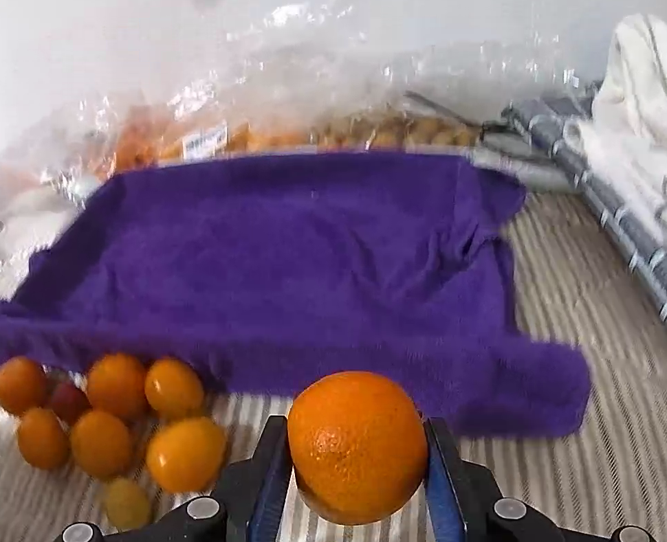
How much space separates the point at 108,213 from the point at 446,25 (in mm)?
381

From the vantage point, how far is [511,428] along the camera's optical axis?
176 mm

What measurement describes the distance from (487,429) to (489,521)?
12.3 cm

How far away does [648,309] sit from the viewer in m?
0.23

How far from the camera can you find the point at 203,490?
16.8 cm

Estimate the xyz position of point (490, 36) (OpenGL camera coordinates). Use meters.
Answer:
(0.162, 0.257, -0.384)

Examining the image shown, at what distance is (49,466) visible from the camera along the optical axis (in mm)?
176

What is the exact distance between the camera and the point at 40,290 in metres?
0.27

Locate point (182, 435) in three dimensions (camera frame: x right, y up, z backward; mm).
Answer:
(-69, -72, -172)

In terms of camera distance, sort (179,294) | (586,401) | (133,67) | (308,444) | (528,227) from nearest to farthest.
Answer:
(308,444), (586,401), (179,294), (528,227), (133,67)

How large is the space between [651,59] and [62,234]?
50.6cm

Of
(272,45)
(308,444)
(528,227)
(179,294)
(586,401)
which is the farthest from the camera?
(272,45)

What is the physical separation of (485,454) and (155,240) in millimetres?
294

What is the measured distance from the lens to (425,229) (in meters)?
0.30

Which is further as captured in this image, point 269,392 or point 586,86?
point 586,86

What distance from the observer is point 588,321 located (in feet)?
0.74

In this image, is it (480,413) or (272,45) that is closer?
(480,413)

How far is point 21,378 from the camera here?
0.21 meters

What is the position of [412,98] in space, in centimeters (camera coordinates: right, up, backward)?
(7.3, 16.7, -37.8)

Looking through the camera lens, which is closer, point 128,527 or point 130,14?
point 128,527

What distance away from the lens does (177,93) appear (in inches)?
18.55

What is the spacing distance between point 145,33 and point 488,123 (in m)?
0.42

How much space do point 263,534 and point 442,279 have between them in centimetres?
20.4
